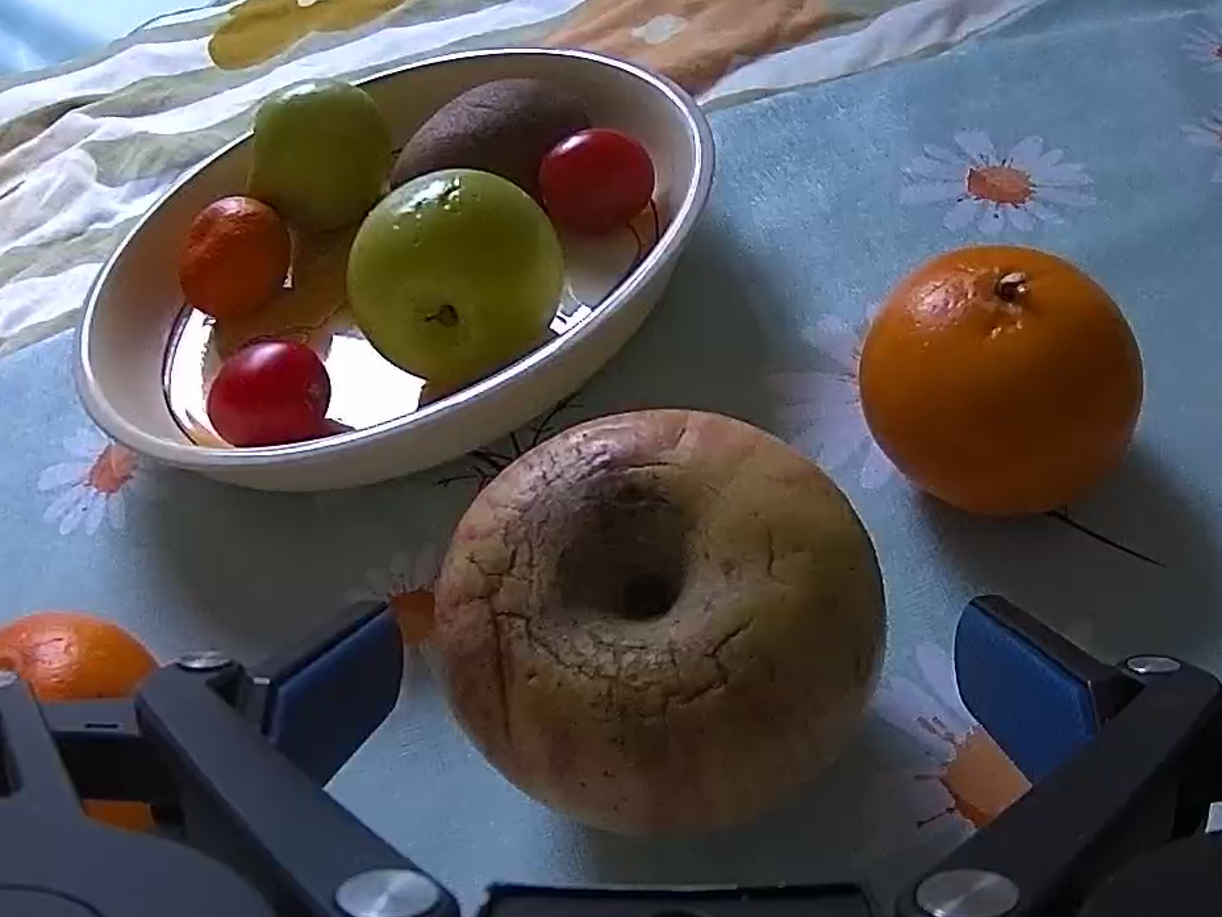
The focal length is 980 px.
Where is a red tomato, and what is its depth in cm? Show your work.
Position in the image: (595, 176)
Opposite edges: (568, 138), (624, 222)
Size in pixels = √((624 − 568)² + (222 − 138)²) = 101 px
Physical size ≈ 3.0 cm
Depth = focal length × physical size ÷ size in pixels = 980 × 3.0 ÷ 101 = 29.1 cm
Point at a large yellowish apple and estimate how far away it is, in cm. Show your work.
Position in the image: (660, 597)
Opposite edges: (475, 742), (846, 501)
Size in pixels = √((846 − 475)² + (742 − 501)²) = 442 px
Physical size ≈ 6.7 cm
Depth = focal length × physical size ÷ size in pixels = 980 × 6.7 ÷ 442 = 14.9 cm
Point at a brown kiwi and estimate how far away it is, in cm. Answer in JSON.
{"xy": [507, 123], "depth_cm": 28.7}
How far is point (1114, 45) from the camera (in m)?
0.349
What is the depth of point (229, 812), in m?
0.070
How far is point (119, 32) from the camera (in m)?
1.332
